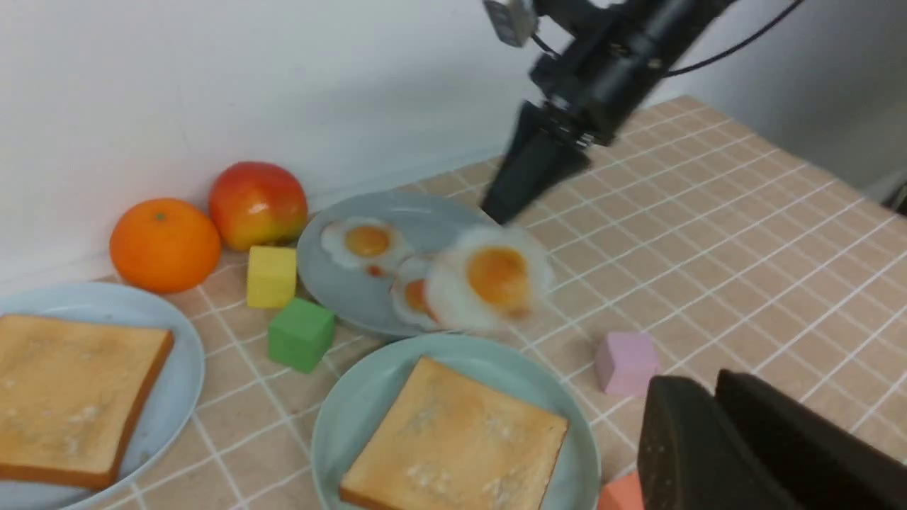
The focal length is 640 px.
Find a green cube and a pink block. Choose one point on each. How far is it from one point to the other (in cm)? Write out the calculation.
Green cube: pixel (300, 330), depth ≈ 45.4 cm
Pink block: pixel (625, 356), depth ≈ 47.7 cm
Offset in the image plane ≈ 23.7 cm
Depth offset = 47.7 − 45.4 = 2.3 cm
Straight-line distance = √(offset in the image plane² + depth offset²) = √(23.7² + 2.3²) = 23.8 cm
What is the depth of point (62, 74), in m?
0.431
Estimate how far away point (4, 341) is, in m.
0.413
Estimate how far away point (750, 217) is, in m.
0.695
